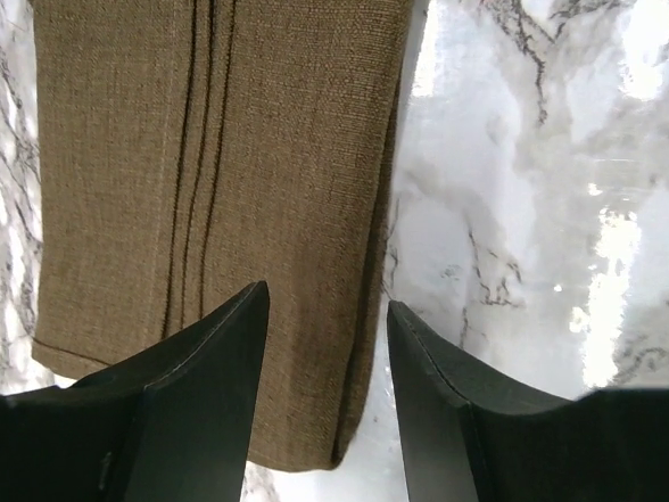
Input: Of the spot at pixel (x=528, y=320) and the spot at pixel (x=663, y=138), which has the smaller depth?
Output: Closer: the spot at pixel (x=663, y=138)
Input: Let me know the depth of the spot at pixel (x=201, y=430).
Output: Estimated at 89 millimeters.
Input: i need the depth for the spot at pixel (x=601, y=257)
Output: The depth is 141 millimeters.
Input: Can you tell how far the spot at pixel (x=412, y=406) is from the camera?
Output: I'd estimate 91 millimeters.
Input: Let me know whether the spot at pixel (x=148, y=370) is farther from the camera than 50 millimeters. Return a boolean.
Output: True
Input: Compute the depth of the spot at pixel (x=404, y=93) in camera coordinates.
Output: About 153 millimeters from the camera.
